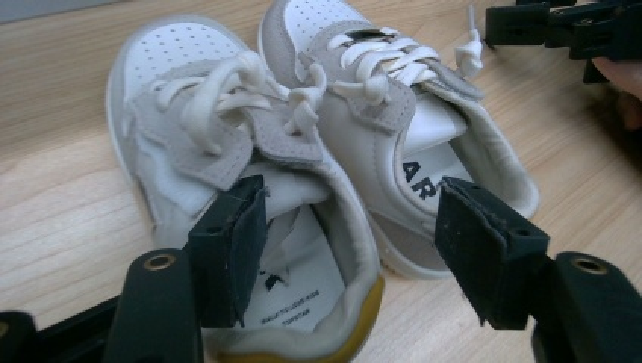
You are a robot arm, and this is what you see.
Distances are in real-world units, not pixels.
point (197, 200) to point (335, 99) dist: 6.6 centimeters
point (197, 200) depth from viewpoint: 7.9 centimeters
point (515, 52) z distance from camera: 24.5 centimeters
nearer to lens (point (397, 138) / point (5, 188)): point (397, 138)
